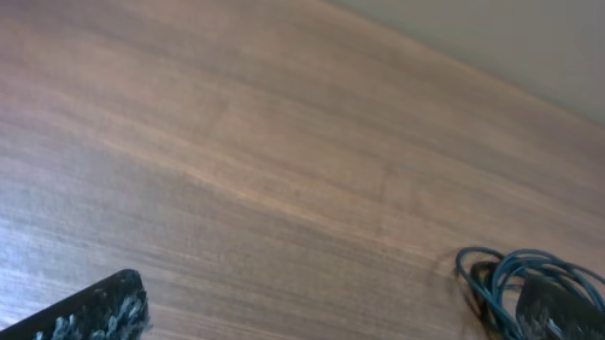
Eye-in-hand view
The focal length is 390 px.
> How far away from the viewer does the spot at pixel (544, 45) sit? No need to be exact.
54 centimeters or so.
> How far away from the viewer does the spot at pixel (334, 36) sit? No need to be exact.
51 centimeters or so.
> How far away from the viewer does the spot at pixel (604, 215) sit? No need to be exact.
45 centimeters or so.
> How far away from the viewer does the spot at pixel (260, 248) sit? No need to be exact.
29 centimeters or so.
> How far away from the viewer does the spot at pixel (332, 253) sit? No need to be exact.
30 centimeters or so.
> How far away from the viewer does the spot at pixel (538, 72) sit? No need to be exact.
58 centimeters or so.
